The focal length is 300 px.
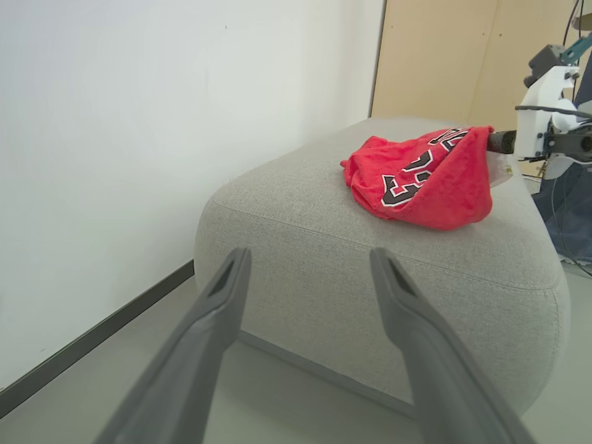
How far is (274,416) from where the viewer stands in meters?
0.529

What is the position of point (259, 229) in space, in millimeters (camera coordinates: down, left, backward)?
(12, 53, -454)

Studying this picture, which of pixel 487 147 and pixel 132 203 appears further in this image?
pixel 132 203

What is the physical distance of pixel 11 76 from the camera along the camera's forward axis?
42.4 centimetres

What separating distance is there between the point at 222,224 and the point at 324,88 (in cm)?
99.9

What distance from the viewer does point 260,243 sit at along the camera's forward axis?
0.451 metres

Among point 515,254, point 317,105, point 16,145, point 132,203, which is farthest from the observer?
point 317,105

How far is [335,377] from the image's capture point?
505mm

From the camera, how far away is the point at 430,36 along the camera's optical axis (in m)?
1.568

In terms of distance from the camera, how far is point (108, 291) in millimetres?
660

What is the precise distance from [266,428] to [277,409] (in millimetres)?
38

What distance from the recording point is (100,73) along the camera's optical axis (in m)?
0.528

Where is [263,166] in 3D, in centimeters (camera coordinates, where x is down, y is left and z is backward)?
(-11.0, 6.3, -60.5)

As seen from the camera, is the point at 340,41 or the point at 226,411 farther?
the point at 340,41

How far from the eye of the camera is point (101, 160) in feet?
1.889

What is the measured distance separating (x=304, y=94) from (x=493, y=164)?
91.4 centimetres

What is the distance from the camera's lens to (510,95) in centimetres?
153.7

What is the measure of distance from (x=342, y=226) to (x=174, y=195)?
49.5 cm

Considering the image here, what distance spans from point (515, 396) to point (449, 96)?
68.06 inches

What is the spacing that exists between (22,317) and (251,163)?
65.2 centimetres

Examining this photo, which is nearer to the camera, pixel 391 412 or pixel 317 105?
pixel 391 412

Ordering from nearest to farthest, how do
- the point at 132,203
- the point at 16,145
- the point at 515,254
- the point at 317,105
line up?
the point at 515,254, the point at 16,145, the point at 132,203, the point at 317,105

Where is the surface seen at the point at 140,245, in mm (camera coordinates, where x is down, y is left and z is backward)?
(54, 351, -704)
